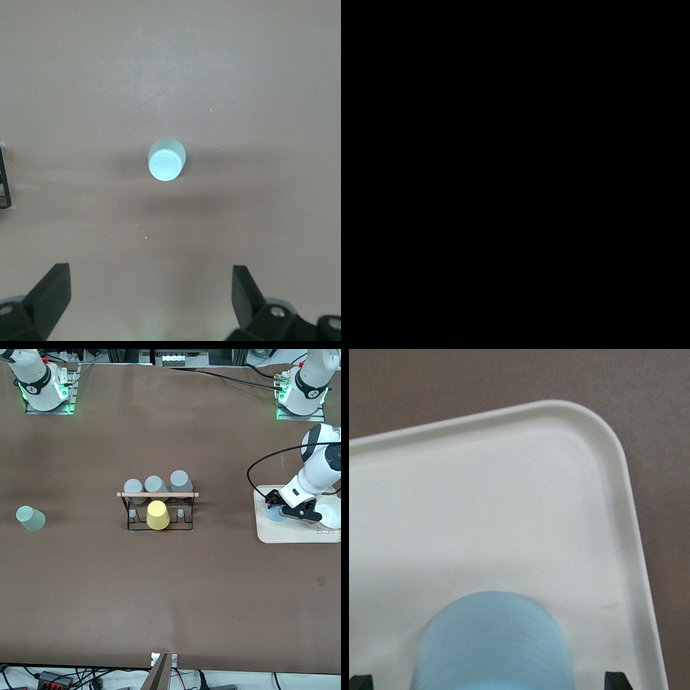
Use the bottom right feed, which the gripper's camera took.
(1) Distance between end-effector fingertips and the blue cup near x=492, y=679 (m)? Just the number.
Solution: 0.056
